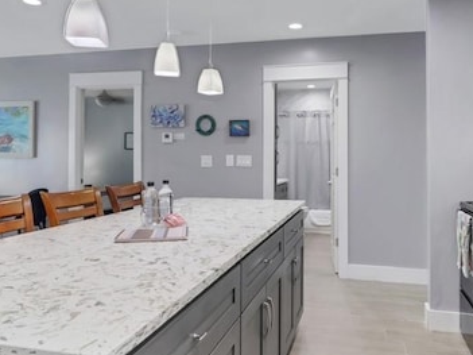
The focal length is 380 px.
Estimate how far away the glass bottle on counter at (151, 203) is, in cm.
178.4
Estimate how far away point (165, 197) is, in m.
1.84
